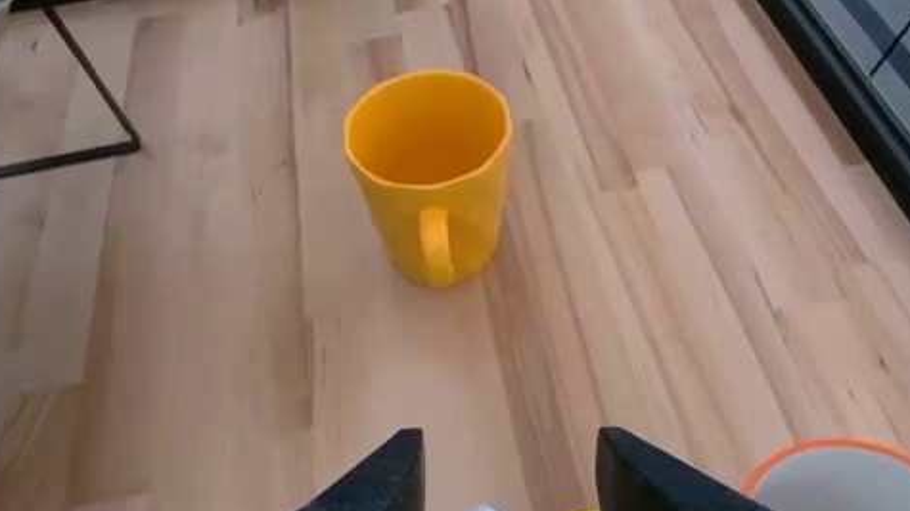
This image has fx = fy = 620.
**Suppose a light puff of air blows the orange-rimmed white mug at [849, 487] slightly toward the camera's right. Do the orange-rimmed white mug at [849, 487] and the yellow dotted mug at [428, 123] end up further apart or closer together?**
further apart

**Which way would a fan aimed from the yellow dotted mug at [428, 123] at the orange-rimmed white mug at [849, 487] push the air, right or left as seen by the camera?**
right

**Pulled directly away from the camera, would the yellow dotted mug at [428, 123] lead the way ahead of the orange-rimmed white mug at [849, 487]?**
yes

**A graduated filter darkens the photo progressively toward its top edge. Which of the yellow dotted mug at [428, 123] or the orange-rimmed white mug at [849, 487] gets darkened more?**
the yellow dotted mug

